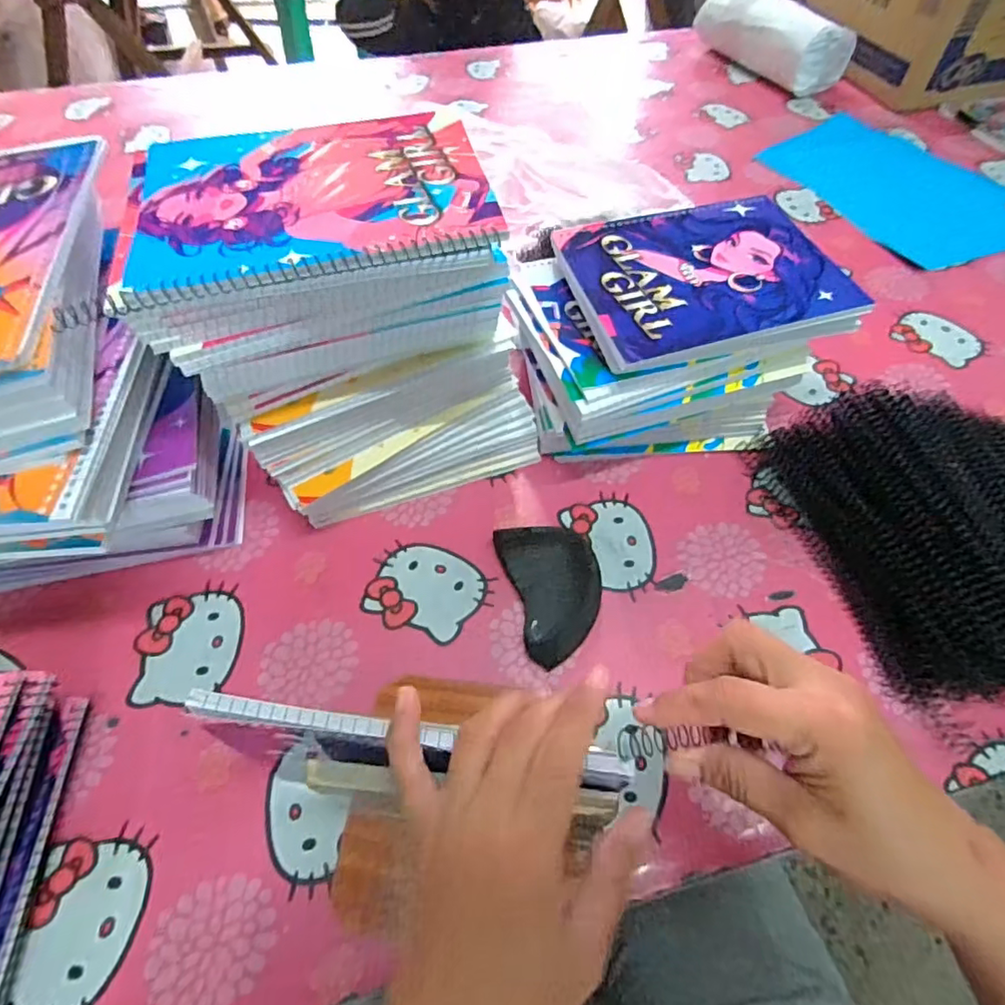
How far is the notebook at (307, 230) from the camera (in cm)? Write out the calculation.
Endpoints: (113, 286), (506, 224)
Actual size: about 23.4 cm
Size in the image = sqrt((506 - 113)^2 + (286 - 224)^2) = 398 px
Focal length: about 580 px
Distance from the camera = focal length * actual size / size in the image = 580 * 23.4 / 398 = 34.1 cm
